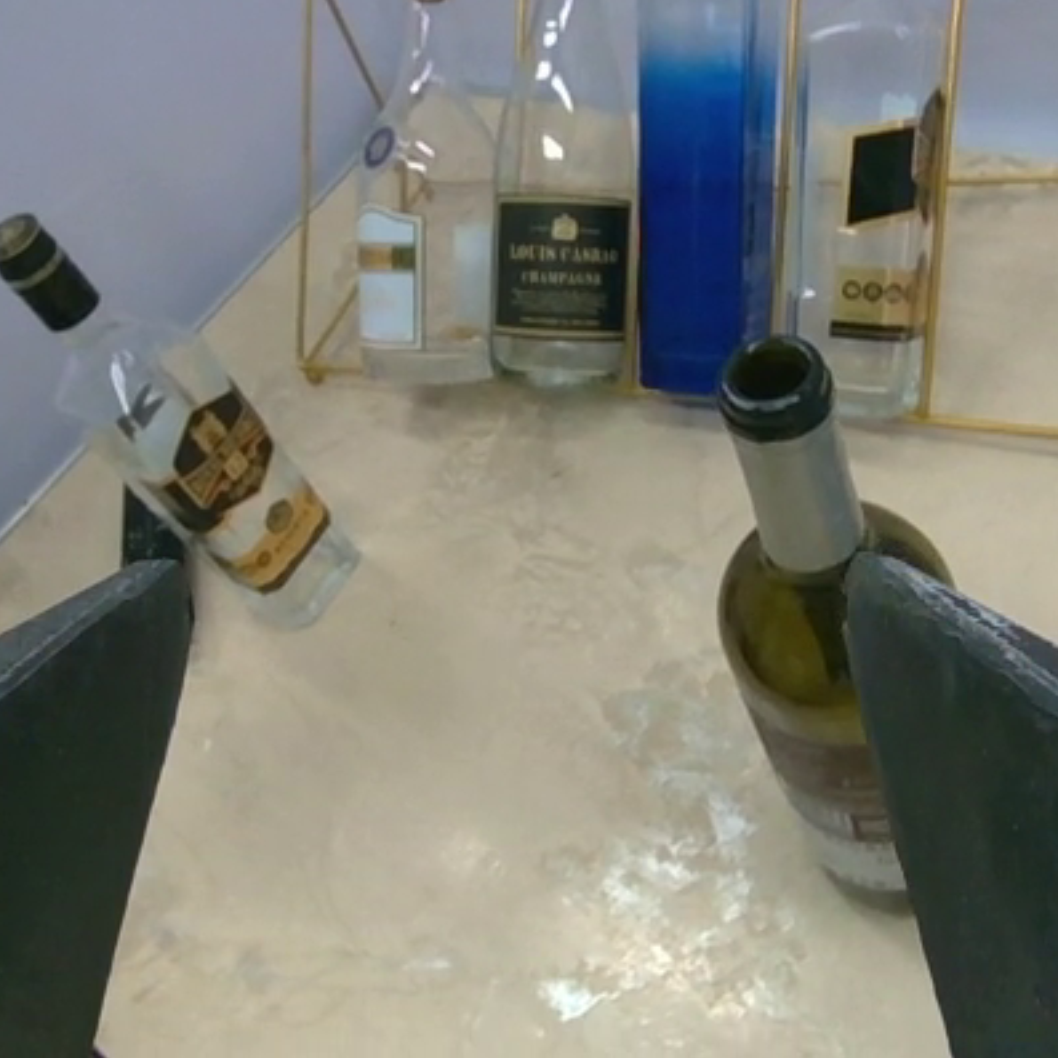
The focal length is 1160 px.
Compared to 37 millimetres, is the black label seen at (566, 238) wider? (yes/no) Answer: Yes
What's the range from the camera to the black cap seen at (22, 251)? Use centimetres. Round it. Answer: 50
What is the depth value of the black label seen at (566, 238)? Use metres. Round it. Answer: 0.64
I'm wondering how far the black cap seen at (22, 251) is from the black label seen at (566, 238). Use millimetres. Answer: 282
